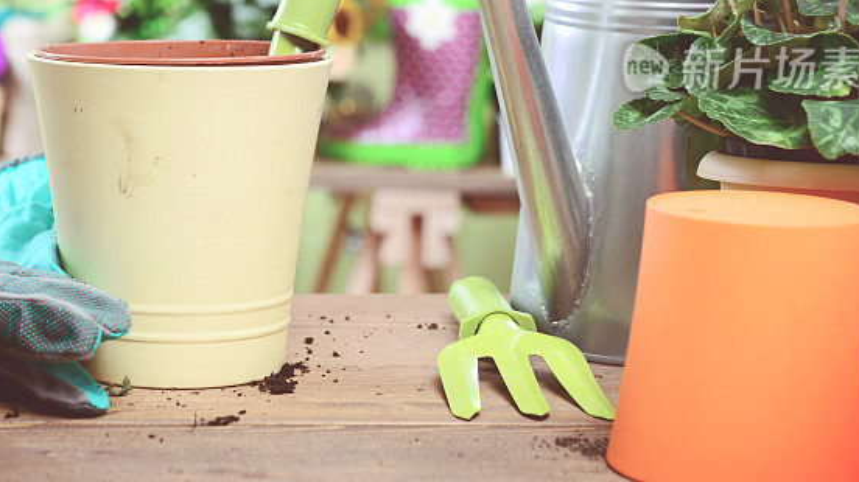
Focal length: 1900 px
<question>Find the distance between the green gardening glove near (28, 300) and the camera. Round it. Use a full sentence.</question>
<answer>The distance from the camera to the green gardening glove near (28, 300) comes out to 0.92 metres.</answer>
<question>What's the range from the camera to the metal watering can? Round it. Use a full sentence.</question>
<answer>The estimated depth of the metal watering can from the camera is 1.05 metres.</answer>
